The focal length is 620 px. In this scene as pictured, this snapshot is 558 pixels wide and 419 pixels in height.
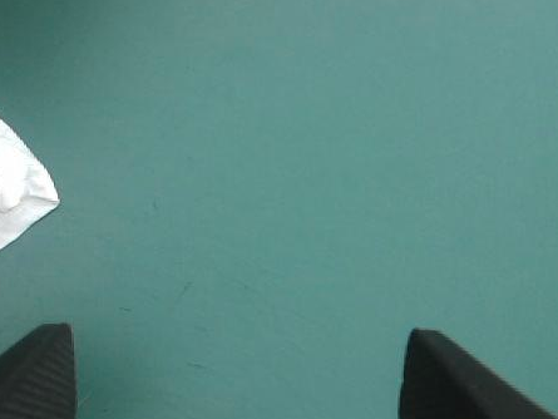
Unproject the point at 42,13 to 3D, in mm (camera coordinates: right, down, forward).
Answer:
(-146, -121, 375)

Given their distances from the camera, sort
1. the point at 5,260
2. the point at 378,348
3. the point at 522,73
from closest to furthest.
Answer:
1. the point at 5,260
2. the point at 378,348
3. the point at 522,73

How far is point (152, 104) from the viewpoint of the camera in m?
0.386

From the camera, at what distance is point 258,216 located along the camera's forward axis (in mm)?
395

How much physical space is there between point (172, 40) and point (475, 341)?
28.3 cm

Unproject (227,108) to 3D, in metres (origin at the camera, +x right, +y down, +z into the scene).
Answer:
(-0.034, -0.066, 0.403)

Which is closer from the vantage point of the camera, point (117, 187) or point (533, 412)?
point (533, 412)

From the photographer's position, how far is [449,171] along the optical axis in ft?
1.476

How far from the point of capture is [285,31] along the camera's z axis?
430mm

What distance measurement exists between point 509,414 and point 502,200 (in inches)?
15.42

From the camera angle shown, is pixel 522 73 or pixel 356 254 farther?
pixel 522 73

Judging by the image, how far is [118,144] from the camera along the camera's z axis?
1.226ft

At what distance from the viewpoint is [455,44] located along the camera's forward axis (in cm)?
47.6

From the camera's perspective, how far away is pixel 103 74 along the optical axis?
0.380m

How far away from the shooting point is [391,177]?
1.422 feet

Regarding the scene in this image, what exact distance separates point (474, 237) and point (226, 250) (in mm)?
179

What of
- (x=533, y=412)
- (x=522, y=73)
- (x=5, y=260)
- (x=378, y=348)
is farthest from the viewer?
(x=522, y=73)

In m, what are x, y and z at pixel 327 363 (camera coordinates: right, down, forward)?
(0.030, 0.096, 0.389)

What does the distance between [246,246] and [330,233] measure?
0.191 ft

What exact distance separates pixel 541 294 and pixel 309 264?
17.4 cm

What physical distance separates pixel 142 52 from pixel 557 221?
319 millimetres

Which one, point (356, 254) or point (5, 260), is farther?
point (356, 254)

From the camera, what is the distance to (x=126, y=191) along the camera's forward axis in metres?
0.369
